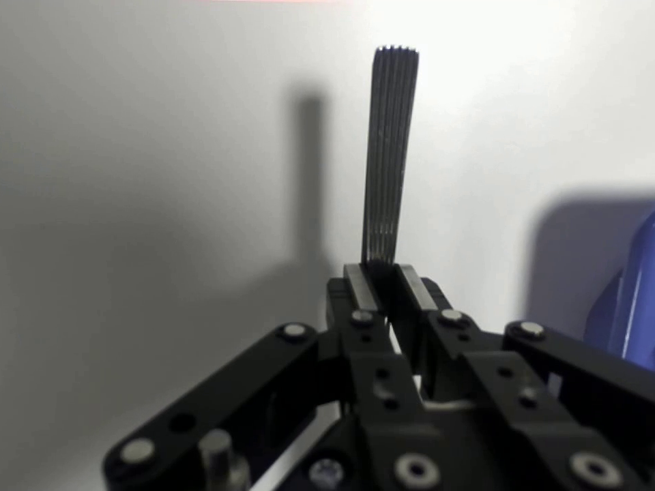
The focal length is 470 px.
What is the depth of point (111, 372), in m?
0.214
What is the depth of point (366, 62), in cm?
18.3
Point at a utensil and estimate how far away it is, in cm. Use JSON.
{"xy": [389, 149], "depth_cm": 14.8}
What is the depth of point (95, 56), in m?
0.177
